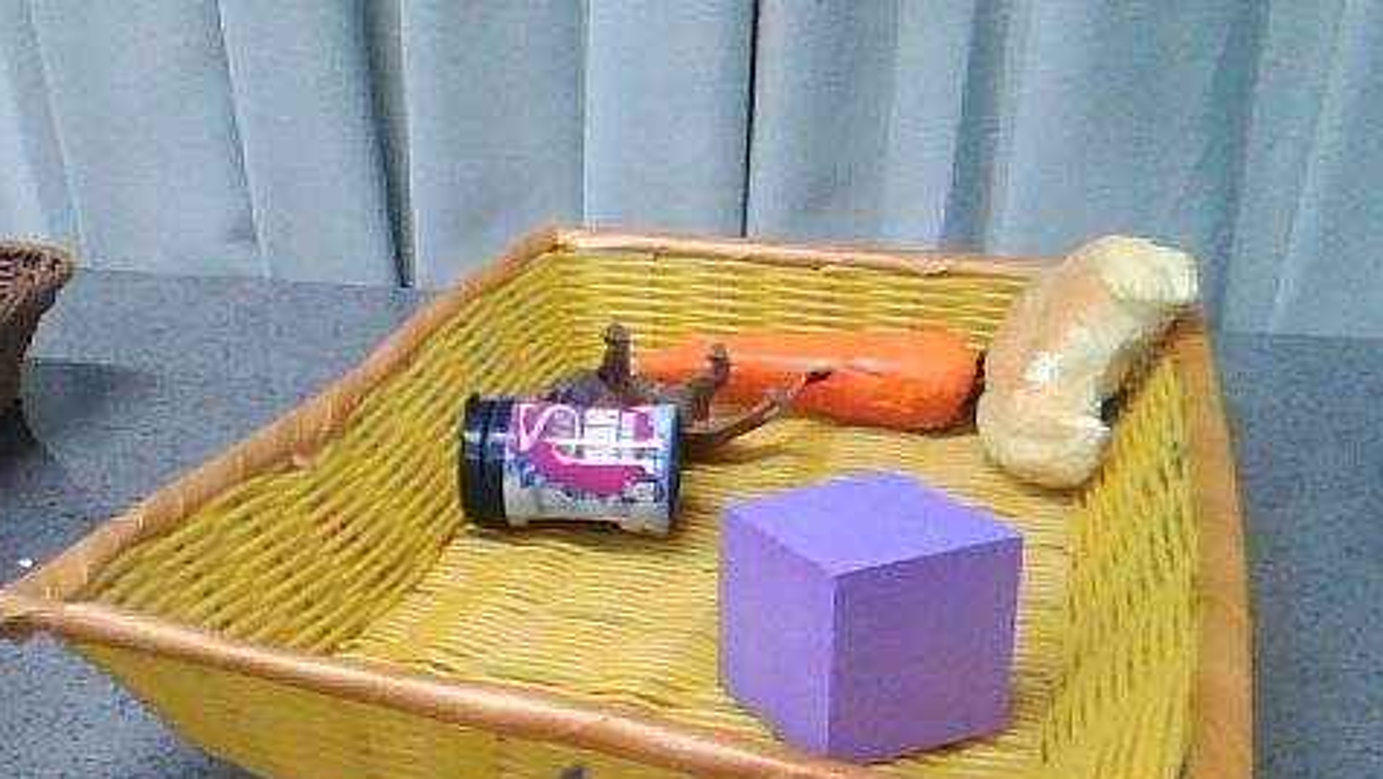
Prompt: To bring the camera into contact with one of the purple block at column 867, row 588 or the carrot, which needs more travel?
Response: the carrot

Prompt: If a second camera were placed far out along the first camera's view direction, facing back at it, which object would it see as more distant, the carrot or the purple block at column 867, row 588?
Response: the purple block

